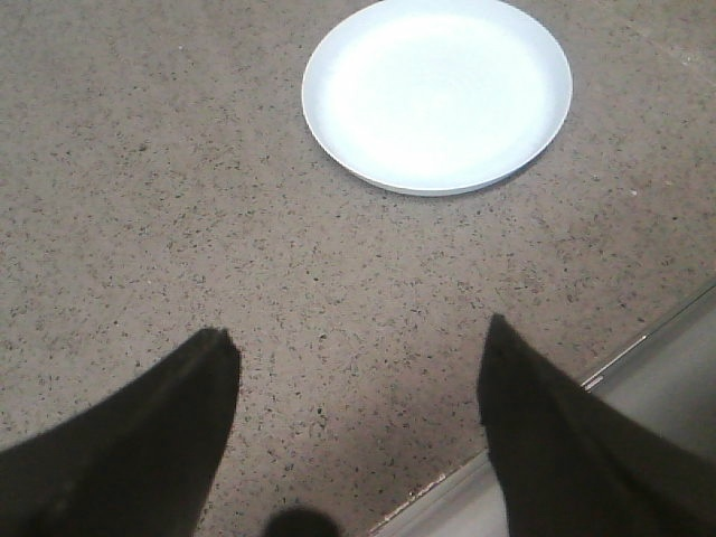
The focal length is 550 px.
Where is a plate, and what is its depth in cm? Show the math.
Location: (433, 97)
Opposite edges: (302, 97), (571, 97)
Size in the image = 571 - 302 = 269 px
Physical size ≈ 18.2 cm
Depth = focal length · physical size / size in the image = 550 · 18.2 / 269 = 37.2 cm
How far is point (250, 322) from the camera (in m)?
0.32
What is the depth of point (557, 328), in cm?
30.2
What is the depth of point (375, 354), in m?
0.31
